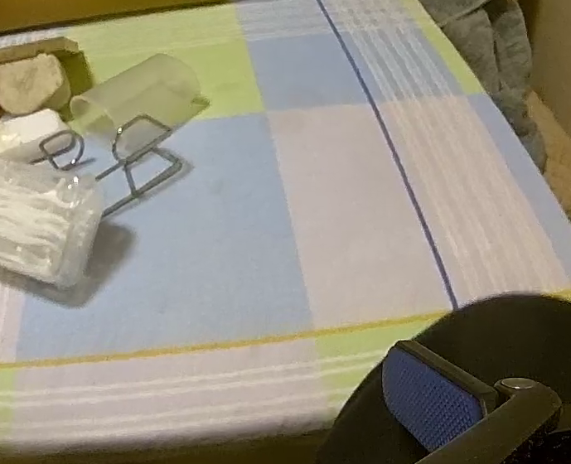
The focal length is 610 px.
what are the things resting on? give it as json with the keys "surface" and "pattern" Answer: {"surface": "table covered with a cloth", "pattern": "checks and stripes in blue, green and pale pink"}
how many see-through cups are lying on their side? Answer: there's just one cup lying on its side.
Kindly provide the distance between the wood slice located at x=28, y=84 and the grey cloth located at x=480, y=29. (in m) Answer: 0.727 metres
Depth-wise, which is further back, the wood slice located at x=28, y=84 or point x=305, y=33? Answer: point x=305, y=33
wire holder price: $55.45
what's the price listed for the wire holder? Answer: it's $55.45
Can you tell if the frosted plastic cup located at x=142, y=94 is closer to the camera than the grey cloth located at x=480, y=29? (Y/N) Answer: Y
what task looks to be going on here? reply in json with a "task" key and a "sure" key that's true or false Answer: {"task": "maybe picking up or tidying small items on a table, but nothing is being held yet", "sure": false}
